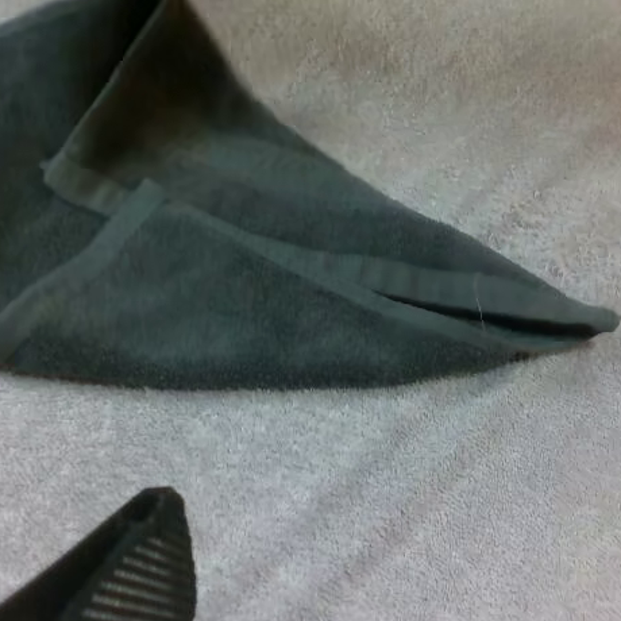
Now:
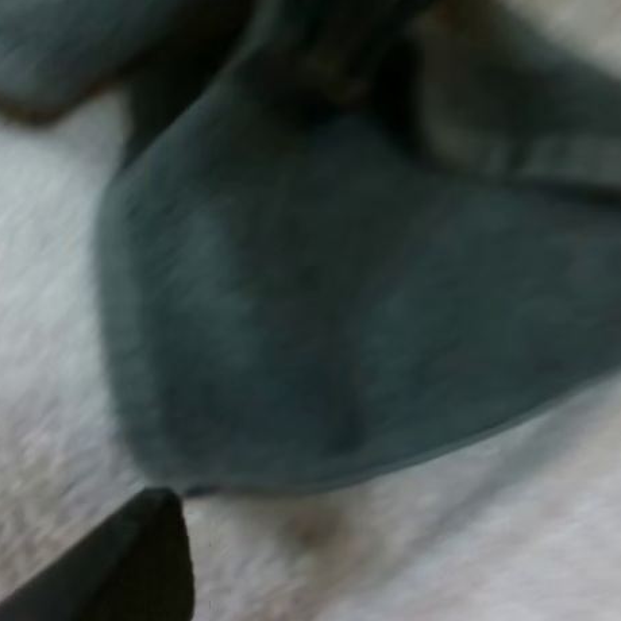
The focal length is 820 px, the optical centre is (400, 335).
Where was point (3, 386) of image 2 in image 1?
out of view
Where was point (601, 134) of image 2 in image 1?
[417, 268]
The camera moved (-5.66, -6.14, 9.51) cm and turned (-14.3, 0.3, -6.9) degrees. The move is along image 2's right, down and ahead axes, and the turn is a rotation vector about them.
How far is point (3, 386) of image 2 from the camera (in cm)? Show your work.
In image 1: out of view, so can't triangulate
Depth ≈ 24.1 cm
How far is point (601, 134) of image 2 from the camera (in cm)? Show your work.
In image 1: (417, 268)
Lens distortion: small
Corrected for the turn = (417, 268) rotated by (14.3, -0.3, 6.9) degrees = (435, 56)
Disparity in x = 435 - 601 = -166 px
Pixels from centre = 435 - 400 = 35 px
Depth = (focal length · move right - pixels from centre · move ahead) / disparity = (820 · (-5.66) - 35 · 9.51) / (-166) = (-4641.2 - 332.85) / (-166) = -4974.05 / (-166) = 30.0 cm
